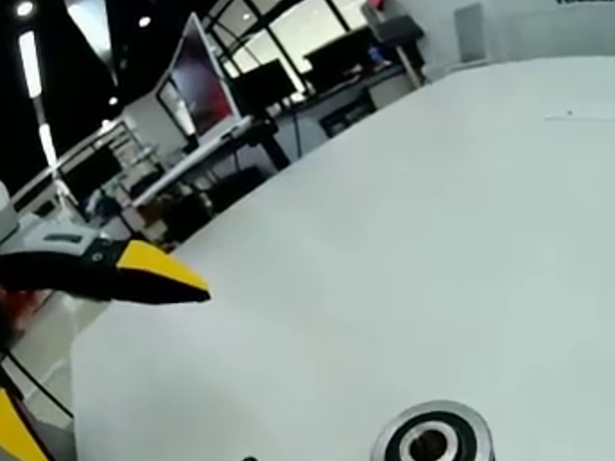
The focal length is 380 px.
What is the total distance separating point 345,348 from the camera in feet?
0.637

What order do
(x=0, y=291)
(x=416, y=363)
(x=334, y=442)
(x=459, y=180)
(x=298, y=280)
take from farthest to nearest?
(x=459, y=180), (x=298, y=280), (x=0, y=291), (x=416, y=363), (x=334, y=442)

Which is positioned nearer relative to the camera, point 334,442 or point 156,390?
point 334,442

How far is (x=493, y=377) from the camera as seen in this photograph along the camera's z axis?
0.136 meters

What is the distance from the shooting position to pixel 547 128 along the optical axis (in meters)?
0.350

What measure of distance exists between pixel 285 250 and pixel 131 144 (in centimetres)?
452.0

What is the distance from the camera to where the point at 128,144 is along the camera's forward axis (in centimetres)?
418.9

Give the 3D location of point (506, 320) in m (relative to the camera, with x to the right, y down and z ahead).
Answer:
(0.096, 0.036, 0.160)

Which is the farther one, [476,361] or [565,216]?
[565,216]

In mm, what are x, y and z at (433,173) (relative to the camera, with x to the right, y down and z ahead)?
(124, -62, 362)

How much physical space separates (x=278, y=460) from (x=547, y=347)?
0.131m

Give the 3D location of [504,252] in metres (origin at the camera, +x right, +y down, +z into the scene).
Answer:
(0.118, 0.006, 0.206)

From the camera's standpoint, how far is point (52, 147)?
3761 millimetres

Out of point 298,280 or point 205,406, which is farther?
point 298,280

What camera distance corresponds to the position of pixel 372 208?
0.344 metres

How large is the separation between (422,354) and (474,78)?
2.743ft

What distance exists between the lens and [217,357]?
24.4 centimetres

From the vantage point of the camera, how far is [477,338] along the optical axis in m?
0.159

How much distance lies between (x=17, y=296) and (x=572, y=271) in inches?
13.22

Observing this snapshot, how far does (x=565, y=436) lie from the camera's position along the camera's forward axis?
9.7 centimetres

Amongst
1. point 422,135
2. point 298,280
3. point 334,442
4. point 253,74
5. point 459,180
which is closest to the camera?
point 334,442

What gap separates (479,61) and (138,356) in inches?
82.68

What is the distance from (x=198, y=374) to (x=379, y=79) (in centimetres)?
208.8
